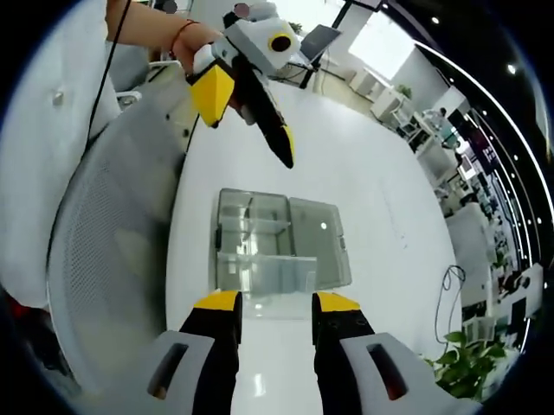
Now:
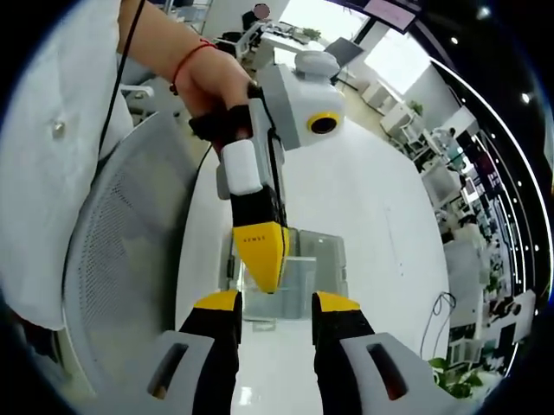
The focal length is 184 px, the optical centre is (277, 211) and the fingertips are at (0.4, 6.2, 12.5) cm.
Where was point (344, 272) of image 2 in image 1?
[342, 242]
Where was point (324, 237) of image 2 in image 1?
[316, 205]
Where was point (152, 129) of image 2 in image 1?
[140, 111]
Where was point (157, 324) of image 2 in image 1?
[148, 317]
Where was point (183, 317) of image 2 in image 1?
[181, 316]
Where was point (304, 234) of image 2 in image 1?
[294, 203]
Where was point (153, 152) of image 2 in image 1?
[141, 134]
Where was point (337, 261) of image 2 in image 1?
[333, 230]
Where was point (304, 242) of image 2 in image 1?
[295, 211]
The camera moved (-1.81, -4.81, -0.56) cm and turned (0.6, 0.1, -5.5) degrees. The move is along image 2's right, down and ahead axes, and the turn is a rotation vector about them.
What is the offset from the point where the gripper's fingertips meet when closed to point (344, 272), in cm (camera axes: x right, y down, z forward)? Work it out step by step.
Match in image 1: (342, 242)
Lens distortion: too large to triangulate
Depth by eye ≈ 34.2 cm
Right of the camera ≈ 13.5 cm
Down from the camera ≈ 12.5 cm
From the fingertips = (right, down, depth) - fingertips = (13.5, 12.5, 34.2) - (0.4, 6.2, 12.5) = (13.1, 6.3, 21.7) cm
Between the fingers? no
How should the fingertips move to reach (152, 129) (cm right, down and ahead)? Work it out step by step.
Match in image 1: (140, 111)
Lens distortion: too large to triangulate
Depth by eye ≈ 19.9 cm
Right of the camera ≈ -18.0 cm
Down from the camera ≈ -11.9 cm
From the fingertips = (right, down, depth) - fingertips = (-18.0, -11.9, 19.9) - (0.4, 6.2, 12.5) = (-18.4, -18.1, 7.4) cm
Between the fingers? no
